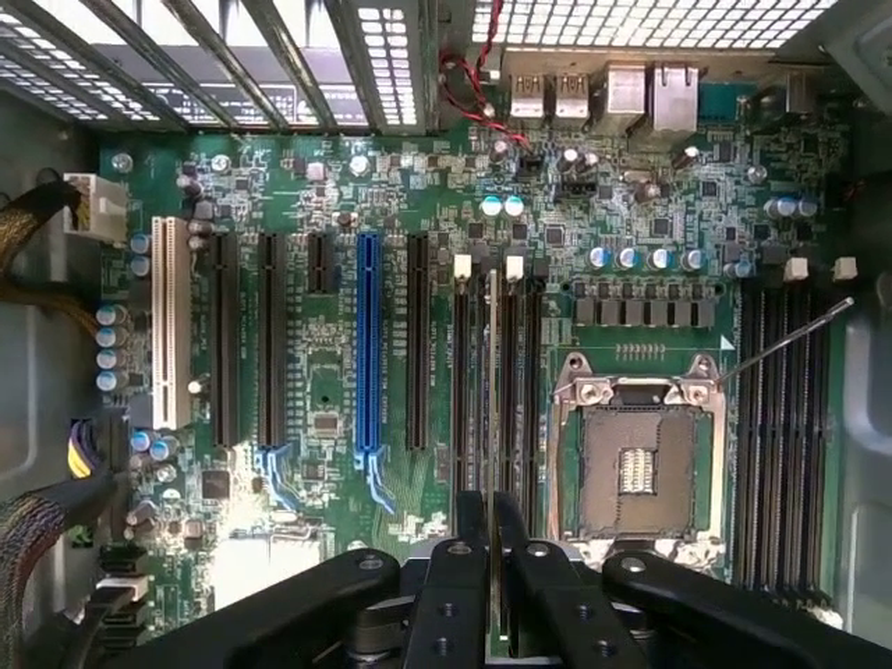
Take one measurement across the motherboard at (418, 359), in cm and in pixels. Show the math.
True span ~ 30.9 cm
Opposite edges: (99, 373), (832, 341)
Span in the image = sqrt((832 - 99)**2 + (373 - 341)**2) = 734 px
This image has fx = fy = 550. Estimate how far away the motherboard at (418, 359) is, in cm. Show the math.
Depth = focal length * true span / span in the image = 550 * 30.9 / 734 = 23.2 cm
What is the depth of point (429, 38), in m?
0.16
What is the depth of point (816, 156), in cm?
23.5
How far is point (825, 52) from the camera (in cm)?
19.4
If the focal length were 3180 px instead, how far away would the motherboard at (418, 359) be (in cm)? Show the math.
Depth = focal length * true span / span in the image = 3180 * 30.9 / 734 = 133.9 cm
